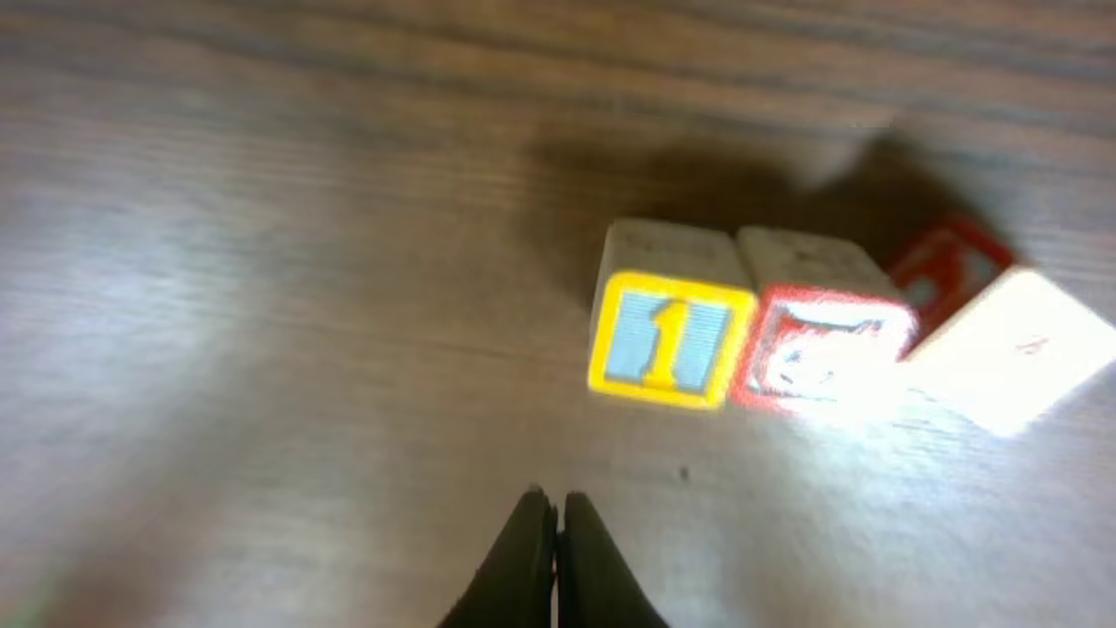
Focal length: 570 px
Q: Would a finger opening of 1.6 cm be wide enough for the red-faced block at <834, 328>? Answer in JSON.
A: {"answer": false}
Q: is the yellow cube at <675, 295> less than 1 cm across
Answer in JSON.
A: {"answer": false}
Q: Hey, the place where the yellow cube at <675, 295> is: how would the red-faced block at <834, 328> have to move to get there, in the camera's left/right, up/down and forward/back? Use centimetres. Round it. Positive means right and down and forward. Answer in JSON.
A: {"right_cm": -3, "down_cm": -1, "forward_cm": 0}
